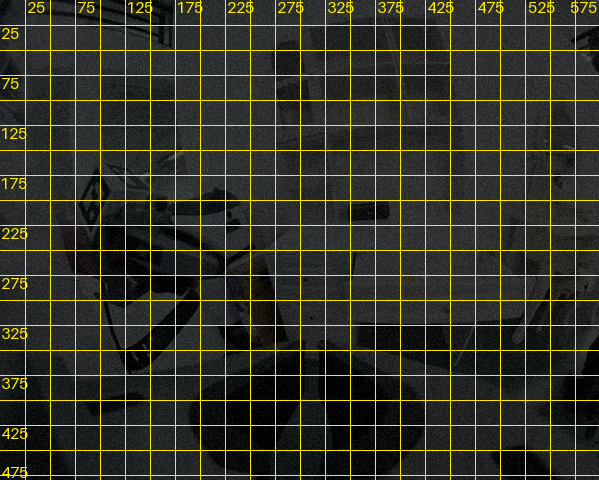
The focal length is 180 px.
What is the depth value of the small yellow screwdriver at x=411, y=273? Measured from the camera, the small yellow screwdriver at x=411, y=273 is 64.2 centimetres away.
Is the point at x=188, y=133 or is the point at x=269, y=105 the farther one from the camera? Of the two, the point at x=188, y=133 and the point at x=269, y=105, the farther is the point at x=188, y=133.
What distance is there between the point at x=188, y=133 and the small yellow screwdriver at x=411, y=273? A straight line from the point at x=188, y=133 to the small yellow screwdriver at x=411, y=273 would be 204.4 centimetres long.
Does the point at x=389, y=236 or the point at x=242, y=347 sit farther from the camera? Of the point at x=389, y=236 and the point at x=242, y=347, the one sitting further away is the point at x=242, y=347.
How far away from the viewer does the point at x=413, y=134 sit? The point at x=413, y=134 lies at roughly 88.7 centimetres from the camera.
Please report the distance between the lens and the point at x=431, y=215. The point at x=431, y=215 is at a depth of 90.6 centimetres.
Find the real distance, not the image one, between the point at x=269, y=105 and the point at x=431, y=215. As the crow flies, the point at x=269, y=105 to the point at x=431, y=215 is 109.9 centimetres.
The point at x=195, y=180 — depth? The camera depth at the point at x=195, y=180 is 161.4 centimetres.
